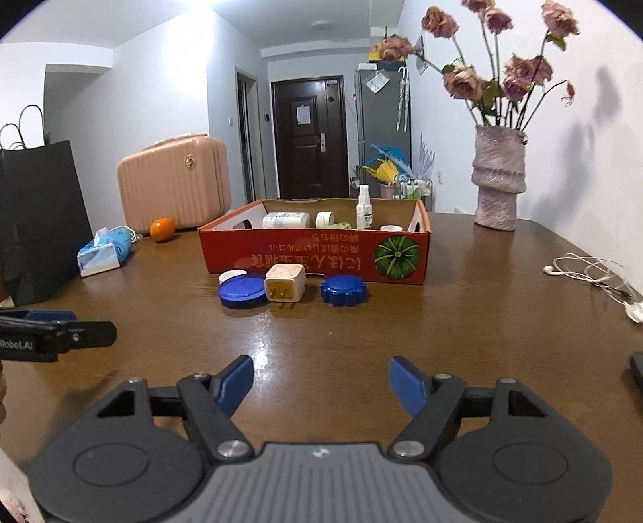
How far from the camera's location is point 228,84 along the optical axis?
8.876 ft

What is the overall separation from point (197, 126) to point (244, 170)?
108.6 centimetres

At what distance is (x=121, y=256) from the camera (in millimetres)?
522

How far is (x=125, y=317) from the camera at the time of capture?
33.3 centimetres

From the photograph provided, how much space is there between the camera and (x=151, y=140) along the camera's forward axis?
8.208 ft

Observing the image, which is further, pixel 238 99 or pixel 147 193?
pixel 238 99

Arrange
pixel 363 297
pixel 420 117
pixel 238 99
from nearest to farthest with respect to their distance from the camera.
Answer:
pixel 363 297 → pixel 420 117 → pixel 238 99

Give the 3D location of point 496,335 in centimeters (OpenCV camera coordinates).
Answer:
(17.5, 4.6, 26.4)

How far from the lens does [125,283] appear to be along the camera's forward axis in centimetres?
43.6

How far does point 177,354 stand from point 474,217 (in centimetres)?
74.0

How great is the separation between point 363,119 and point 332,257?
115.19 inches

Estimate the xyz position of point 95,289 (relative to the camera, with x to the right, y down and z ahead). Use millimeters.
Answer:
(-408, -1, 422)

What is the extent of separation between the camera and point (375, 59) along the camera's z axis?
2469mm

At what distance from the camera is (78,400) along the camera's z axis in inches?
7.72

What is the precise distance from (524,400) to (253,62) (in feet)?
15.607

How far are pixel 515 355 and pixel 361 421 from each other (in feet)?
0.526

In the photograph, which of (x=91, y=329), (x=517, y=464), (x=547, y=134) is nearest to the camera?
(x=517, y=464)

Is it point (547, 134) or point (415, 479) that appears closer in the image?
point (415, 479)

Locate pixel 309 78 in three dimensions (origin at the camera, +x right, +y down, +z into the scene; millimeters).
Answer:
(-217, -3379, 3911)

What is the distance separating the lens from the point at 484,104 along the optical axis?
475 mm

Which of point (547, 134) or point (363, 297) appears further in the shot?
point (547, 134)

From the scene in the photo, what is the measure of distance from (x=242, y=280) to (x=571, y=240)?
2.393 ft

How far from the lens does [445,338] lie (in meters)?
0.269
